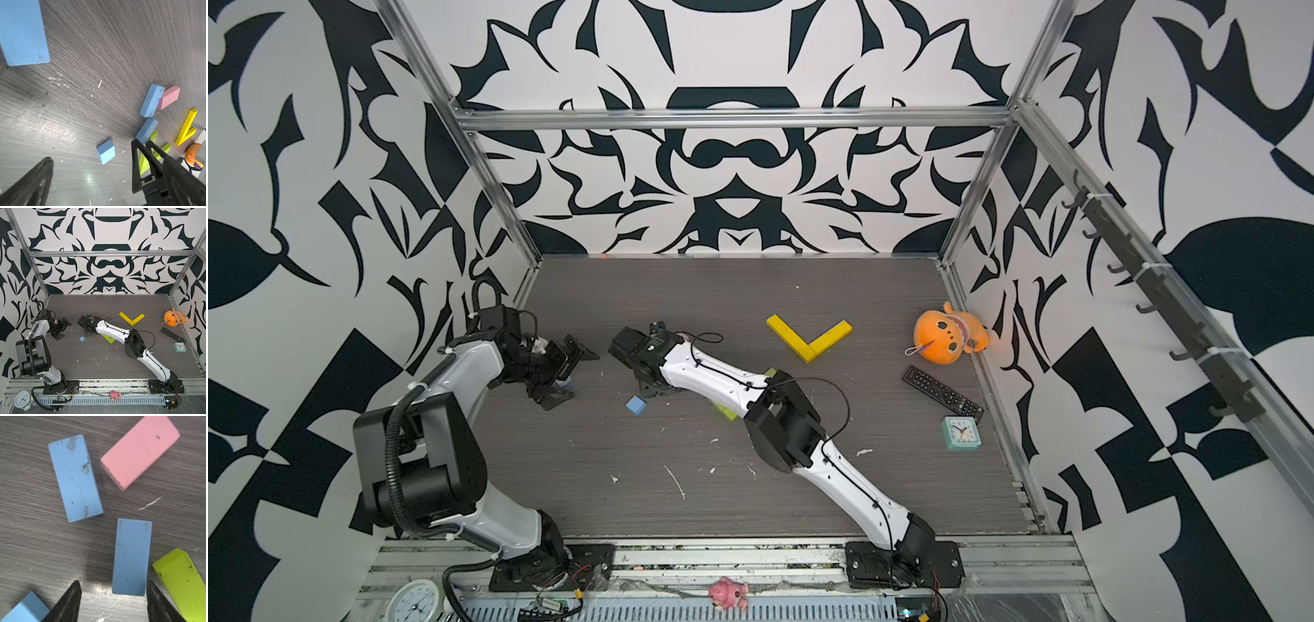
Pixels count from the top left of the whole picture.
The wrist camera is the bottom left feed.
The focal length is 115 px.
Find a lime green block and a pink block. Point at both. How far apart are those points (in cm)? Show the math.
Lime green block: at (186, 586), depth ≈ 9.6 cm
Pink block: at (140, 452), depth ≈ 8.9 cm
Offset in the image plane ≈ 10.8 cm
Depth offset = 9.6 − 8.9 = 0.7 cm
Distance = √(offset in the image plane² + depth offset²) = √(10.8² + 0.7²) = 10.8 cm
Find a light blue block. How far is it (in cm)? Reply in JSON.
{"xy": [132, 556], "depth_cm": 9.5}
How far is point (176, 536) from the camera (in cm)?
11.0
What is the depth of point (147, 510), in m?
0.109
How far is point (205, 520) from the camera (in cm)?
10.9
